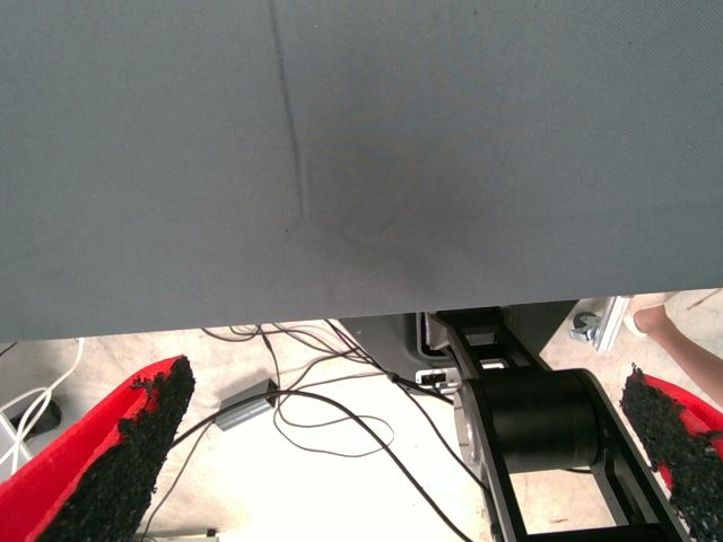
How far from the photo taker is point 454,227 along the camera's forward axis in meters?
0.249

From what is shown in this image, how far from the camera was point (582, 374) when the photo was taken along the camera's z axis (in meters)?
0.548

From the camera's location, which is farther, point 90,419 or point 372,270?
point 372,270

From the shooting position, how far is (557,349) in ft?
4.094

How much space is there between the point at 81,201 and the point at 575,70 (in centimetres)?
26.1

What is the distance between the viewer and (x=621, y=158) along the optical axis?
0.234 metres

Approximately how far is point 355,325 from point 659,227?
2.366 feet

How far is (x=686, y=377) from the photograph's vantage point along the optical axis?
1.309 meters

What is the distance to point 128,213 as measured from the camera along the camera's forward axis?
9.29 inches

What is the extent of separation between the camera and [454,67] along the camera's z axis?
8.24 inches

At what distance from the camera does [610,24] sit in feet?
0.667

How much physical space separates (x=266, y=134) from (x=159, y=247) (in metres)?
0.090

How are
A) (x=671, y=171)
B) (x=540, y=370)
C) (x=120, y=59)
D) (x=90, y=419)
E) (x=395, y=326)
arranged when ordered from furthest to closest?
(x=395, y=326) → (x=540, y=370) → (x=671, y=171) → (x=120, y=59) → (x=90, y=419)

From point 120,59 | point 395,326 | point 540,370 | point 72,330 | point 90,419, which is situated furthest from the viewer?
point 395,326

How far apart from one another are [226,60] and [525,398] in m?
0.485

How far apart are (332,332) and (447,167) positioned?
40.66 inches

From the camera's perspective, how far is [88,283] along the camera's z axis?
256 mm

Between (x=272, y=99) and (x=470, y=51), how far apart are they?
9.7cm

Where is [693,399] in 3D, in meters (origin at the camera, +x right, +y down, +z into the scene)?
(0.061, 0.023, 0.083)

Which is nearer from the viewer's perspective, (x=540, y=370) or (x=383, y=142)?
(x=383, y=142)

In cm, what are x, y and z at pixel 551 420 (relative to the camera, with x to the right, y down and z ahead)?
(21.5, 16.8, 51.5)

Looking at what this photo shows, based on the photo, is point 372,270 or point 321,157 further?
point 372,270

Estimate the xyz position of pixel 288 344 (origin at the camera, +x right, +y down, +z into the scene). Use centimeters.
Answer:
(-22.7, 19.2, 125.1)
